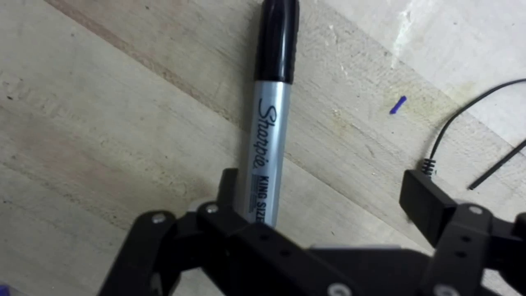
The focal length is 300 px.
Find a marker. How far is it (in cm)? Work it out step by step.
Location: (256, 202)
Endpoints: (253, 109), (287, 113)
Apparent size = sqrt((287 - 253)^2 + (113 - 109)^2) = 34 px
Actual size: about 1.9 cm
Depth = focal length * actual size / apparent size = 300 * 1.9 / 34 = 16.8 cm
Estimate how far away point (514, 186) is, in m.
0.211
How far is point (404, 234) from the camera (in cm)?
20.6
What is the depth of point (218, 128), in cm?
18.3
